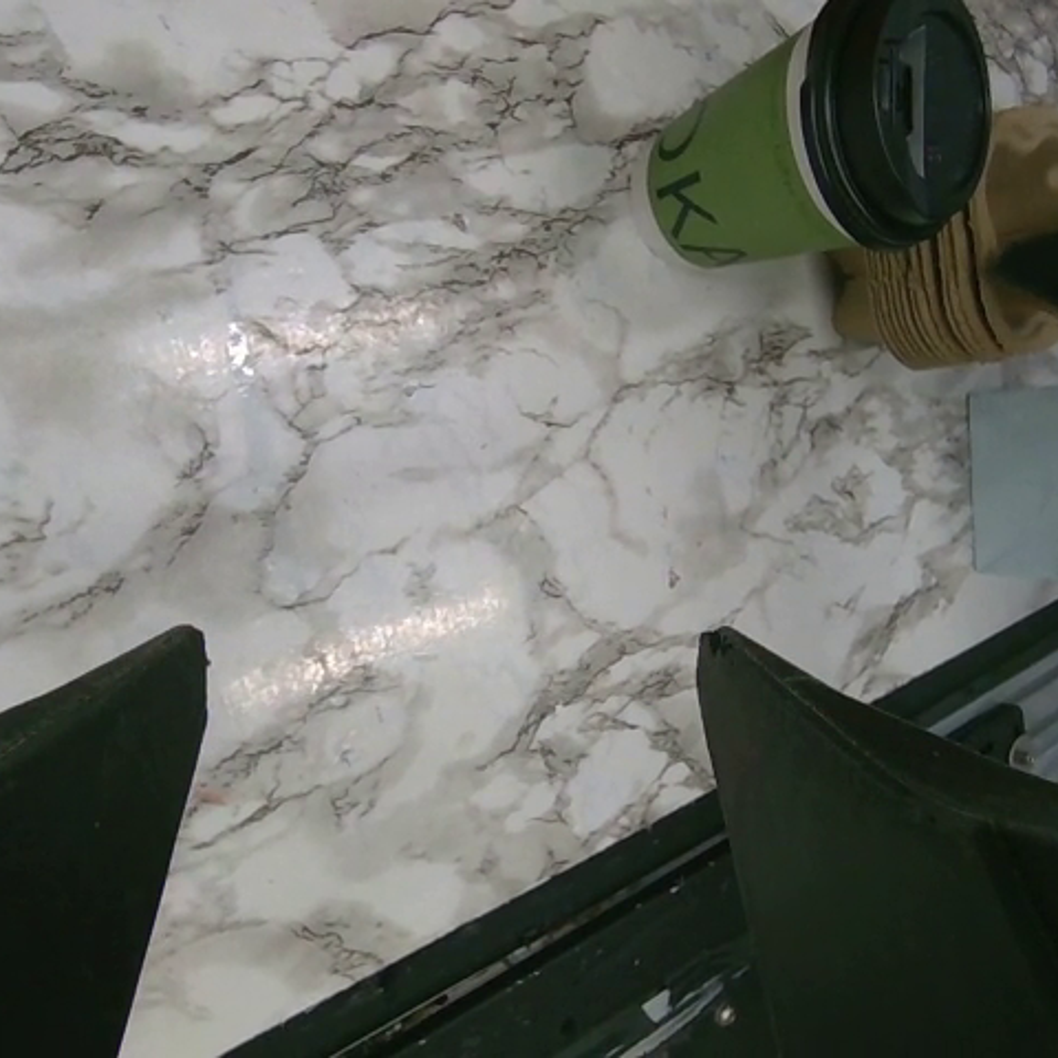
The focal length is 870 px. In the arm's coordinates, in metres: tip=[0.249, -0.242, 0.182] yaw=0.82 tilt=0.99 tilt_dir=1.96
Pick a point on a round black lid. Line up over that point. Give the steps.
Round black lid: pixel (911, 109)
Going straight down, the gripper lands at: (208, 591)
Error right in the picture: about 0.203 m
Error up in the picture: about 0.162 m
Picture right, in the arm's axes = (cos(yaw), sin(yaw)) = (cos(0.82), sin(0.82)) = (0.682, 0.731)
Picture up, in the arm's axes = (-sin(yaw), cos(yaw)) = (-0.731, 0.682)
Move = error right * picture right + error up * picture up = 0.203 * (0.682, 0.731) + 0.162 * (-0.731, 0.682) = (0.020, 0.259) m
Goal = tip + move = (0.249, -0.242) + (0.020, 0.259) = (0.269, 0.017) m
Length of the move = sqrt(0.020^2 + 0.259^2) = 0.260 m
Lined up already (within 0.02 m)? 0.260 >= 0.02, so no
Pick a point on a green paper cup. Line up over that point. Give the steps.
Green paper cup: pixel (847, 142)
Going straight down, the gripper lands at: (208, 591)
Error right in the picture: about 0.179 m
Error up in the picture: about 0.148 m
Picture right, in the arm's axes = (cos(yaw), sin(yaw)) = (cos(0.82), sin(0.82)) = (0.682, 0.731)
Picture up, in the arm's axes = (-sin(yaw), cos(yaw)) = (-0.731, 0.682)
Move = error right * picture right + error up * picture up = 0.179 * (0.682, 0.731) + 0.148 * (-0.731, 0.682) = (0.014, 0.232) m
Goal = tip + move = (0.249, -0.242) + (0.014, 0.232) = (0.263, -0.010) m
Length of the move = sqrt(0.014^2 + 0.232^2) = 0.232 m
Lined up already (within 0.02 m)? 0.232 >= 0.02, so no
